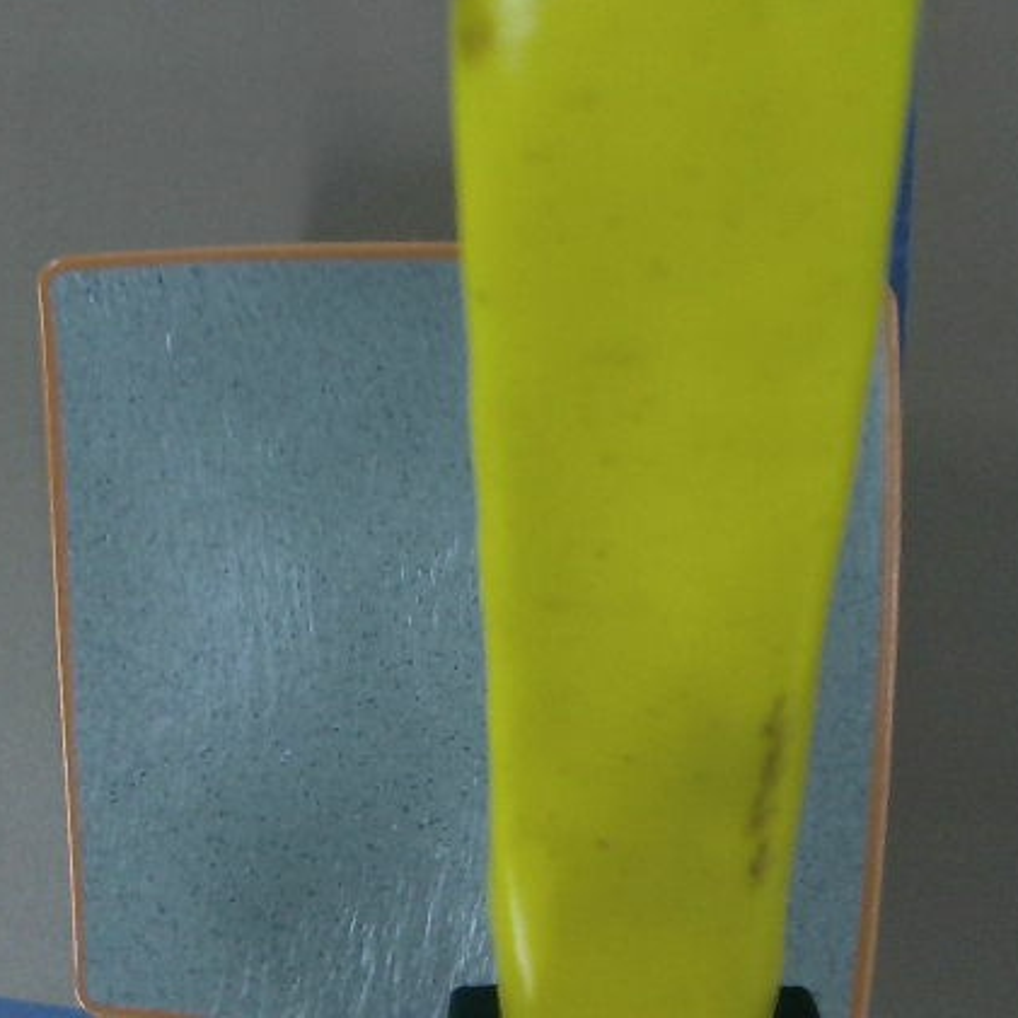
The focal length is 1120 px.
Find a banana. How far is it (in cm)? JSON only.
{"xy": [683, 27], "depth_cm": 10.7}
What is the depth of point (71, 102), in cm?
34.1
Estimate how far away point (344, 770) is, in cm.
28.8
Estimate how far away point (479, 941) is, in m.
0.286
